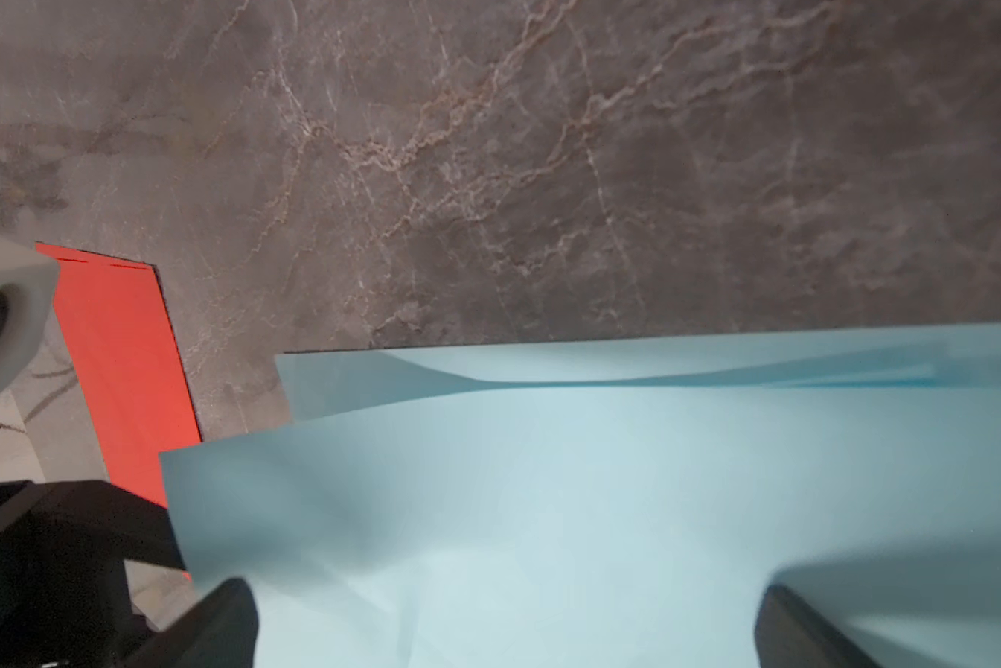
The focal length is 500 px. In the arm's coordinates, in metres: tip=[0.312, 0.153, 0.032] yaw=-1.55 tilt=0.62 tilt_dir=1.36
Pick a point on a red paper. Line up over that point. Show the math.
Red paper: pixel (112, 313)
Where the gripper would land: (569, 531)
Gap right in the image ~ -0.280 m
Gap up in the image ~ -0.003 m
Image right, in the arm's axes = (cos(yaw), sin(yaw)) = (cos(-1.55), sin(-1.55)) = (0.021, -1.000)
Image up, in the arm's axes = (-sin(yaw), cos(yaw)) = (1.000, 0.021)
Move = gap right * image right + gap up * image up = -0.280 * (0.021, -1.000) + (-0.003) * (1.000, 0.021) = (-0.009, 0.280) m
Goal = tip + move = (0.312, 0.153) + (-0.009, 0.280) = (0.303, 0.433) m
Distance to move = sqrt((-0.009)**2 + 0.280**2) = 0.280 m
Already lined up (within 0.02 m)? 0.280 >= 0.02, so no
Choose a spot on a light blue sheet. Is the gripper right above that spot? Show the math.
Light blue sheet: pixel (508, 558)
Where the gripper would land: (569, 531)
Gap right in the image ~ -0.016 m
Gap up in the image ~ -0.015 m
Image right, in the arm's axes = (cos(yaw), sin(yaw)) = (cos(-1.55), sin(-1.55)) = (0.021, -1.000)
Image up, in the arm's axes = (-sin(yaw), cos(yaw)) = (1.000, 0.021)
Move = gap right * image right + gap up * image up = -0.016 * (0.021, -1.000) + (-0.015) * (1.000, 0.021) = (-0.015, 0.016) m
Goal = tip + move = (0.312, 0.153) + (-0.015, 0.016) = (0.297, 0.169) m
Distance to move = sqrt((-0.015)**2 + 0.016**2) = 0.022 m
Lined up (within 0.02 m)? 0.022 >= 0.02, so no
